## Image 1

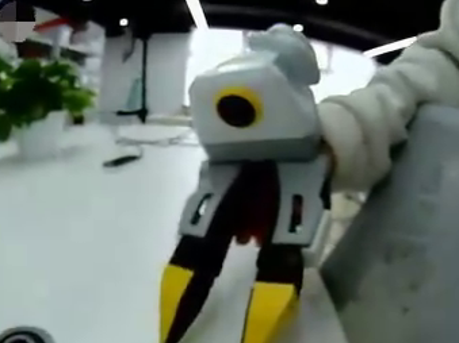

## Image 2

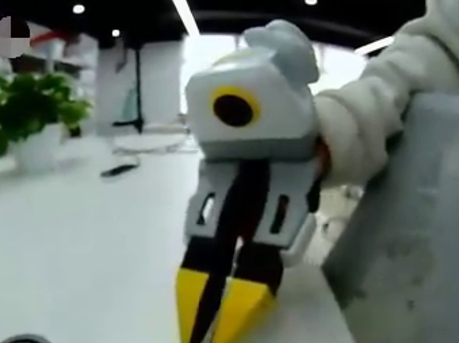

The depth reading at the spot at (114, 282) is 20.0 cm.
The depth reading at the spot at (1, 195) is 44.1 cm.
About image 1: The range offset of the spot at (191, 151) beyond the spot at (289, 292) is 71.3 cm.
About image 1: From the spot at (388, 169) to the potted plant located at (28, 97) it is 73.5 cm.
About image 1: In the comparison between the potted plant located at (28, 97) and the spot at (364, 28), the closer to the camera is the potted plant located at (28, 97).
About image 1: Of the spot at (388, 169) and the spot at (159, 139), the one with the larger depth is the spot at (159, 139).
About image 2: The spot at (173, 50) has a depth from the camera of 497.2 cm.
